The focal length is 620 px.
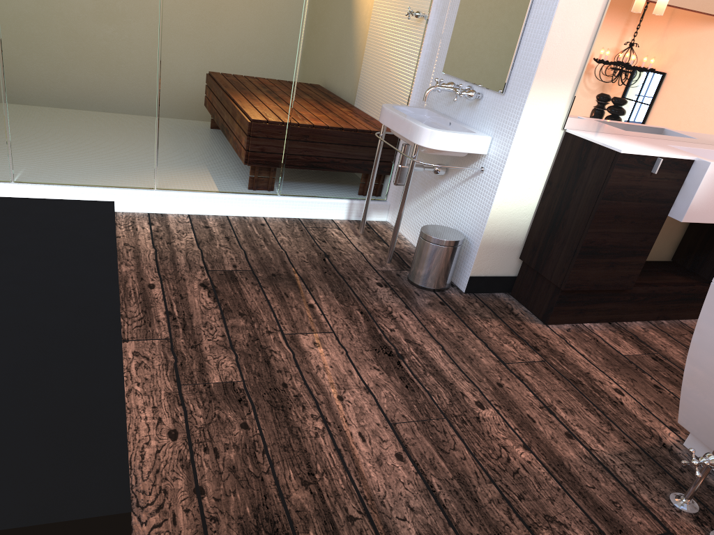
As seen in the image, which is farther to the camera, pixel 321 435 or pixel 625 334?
pixel 625 334

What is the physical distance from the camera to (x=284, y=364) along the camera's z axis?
2.25 metres

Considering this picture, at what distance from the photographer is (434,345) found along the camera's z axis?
2.56 m

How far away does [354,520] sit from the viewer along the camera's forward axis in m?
1.66

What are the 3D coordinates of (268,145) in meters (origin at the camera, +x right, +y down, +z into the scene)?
(-0.49, -0.82, 3.43)

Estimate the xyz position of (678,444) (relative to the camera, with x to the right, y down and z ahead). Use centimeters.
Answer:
(115, 54, 221)

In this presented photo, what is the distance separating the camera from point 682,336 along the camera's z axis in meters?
3.06

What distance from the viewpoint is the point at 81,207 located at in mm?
1202

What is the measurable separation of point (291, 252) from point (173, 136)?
2.87ft

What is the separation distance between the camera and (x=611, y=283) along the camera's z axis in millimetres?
2867

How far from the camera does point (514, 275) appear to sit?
3.15 meters

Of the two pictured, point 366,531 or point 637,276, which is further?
point 637,276

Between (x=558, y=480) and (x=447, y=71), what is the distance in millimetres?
2165

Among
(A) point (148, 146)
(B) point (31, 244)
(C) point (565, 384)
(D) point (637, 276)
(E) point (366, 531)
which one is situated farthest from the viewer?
(A) point (148, 146)

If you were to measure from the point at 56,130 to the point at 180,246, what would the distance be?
832 millimetres

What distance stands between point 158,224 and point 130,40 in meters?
0.90

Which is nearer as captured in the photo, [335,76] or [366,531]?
[366,531]

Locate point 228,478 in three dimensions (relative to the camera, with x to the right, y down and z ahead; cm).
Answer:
(-36, 52, 171)

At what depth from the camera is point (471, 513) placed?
1.75m

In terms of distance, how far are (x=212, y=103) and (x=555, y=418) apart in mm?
2287

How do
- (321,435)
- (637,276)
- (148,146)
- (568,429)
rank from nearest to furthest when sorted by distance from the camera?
(321,435) < (568,429) < (637,276) < (148,146)

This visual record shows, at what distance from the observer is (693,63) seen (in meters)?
2.82

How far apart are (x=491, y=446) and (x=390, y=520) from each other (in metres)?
0.51
